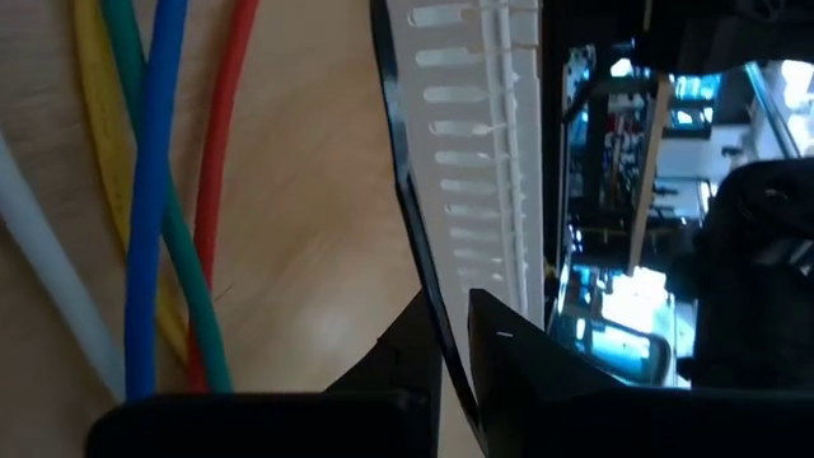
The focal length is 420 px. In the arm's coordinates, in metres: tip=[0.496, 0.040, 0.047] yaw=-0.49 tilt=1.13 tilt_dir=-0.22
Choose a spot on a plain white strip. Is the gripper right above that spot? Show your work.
Plain white strip: at (20, 210)
Spot straight below the gripper: (305, 281)
Error right in the picture ≈ -0.068 m
Error up in the picture ≈ 0.026 m
Picture right, in the arm's axes = (cos(yaw), sin(yaw)) = (cos(-0.49), sin(-0.49)) = (0.882, -0.471)
Picture up, in the arm's axes = (-sin(yaw), cos(yaw)) = (0.471, 0.882)
Move = error right × picture right + error up × picture up = -0.068 × (0.882, -0.471) + 0.026 × (0.471, 0.882) = (-0.048, 0.055) m
New position = tip + move = (0.496, 0.040) + (-0.048, 0.055) = (0.448, 0.095) m
Distance to move = √((-0.048)² + 0.055²) = 0.073 m
Lined up (within 0.02 m)? 0.073 ≥ 0.02, so no
